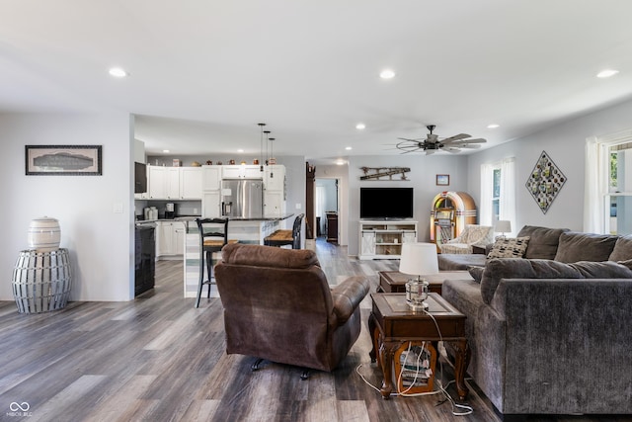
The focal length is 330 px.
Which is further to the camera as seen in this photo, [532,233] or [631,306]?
[532,233]

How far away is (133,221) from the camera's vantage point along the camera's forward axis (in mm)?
4277

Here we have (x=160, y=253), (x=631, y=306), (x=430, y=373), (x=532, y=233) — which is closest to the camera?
(x=631, y=306)

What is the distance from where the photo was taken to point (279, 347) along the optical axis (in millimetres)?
2375

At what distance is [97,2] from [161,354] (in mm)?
2576

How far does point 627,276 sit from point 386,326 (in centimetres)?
141

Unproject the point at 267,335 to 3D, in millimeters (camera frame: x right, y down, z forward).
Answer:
(-358, 911, 2391)

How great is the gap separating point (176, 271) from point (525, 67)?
6066 millimetres

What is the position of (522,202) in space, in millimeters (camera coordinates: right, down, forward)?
(3607, -155, 5695)

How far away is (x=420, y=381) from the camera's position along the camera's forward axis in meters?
2.23

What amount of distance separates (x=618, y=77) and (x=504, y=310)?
8.95ft

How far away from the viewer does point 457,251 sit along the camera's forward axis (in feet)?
19.1

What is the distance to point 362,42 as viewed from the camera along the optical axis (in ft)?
7.71

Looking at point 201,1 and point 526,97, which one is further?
point 526,97

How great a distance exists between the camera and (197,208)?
7762 millimetres

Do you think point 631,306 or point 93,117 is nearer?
point 631,306

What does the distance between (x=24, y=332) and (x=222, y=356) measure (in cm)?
212

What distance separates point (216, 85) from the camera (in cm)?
319

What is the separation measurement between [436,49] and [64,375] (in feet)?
12.1

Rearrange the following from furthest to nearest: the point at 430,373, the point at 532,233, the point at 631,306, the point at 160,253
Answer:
the point at 160,253, the point at 532,233, the point at 430,373, the point at 631,306

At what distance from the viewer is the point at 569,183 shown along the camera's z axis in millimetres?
4539

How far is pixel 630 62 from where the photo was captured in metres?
2.69

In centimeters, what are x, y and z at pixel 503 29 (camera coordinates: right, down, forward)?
(124, -121, 217)
